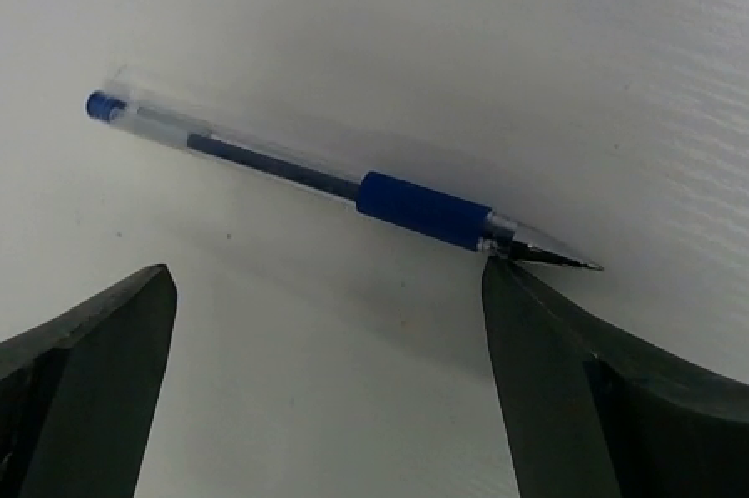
Operator: does the gripper need to shift right to line up with the blue pen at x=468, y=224
Robot: yes
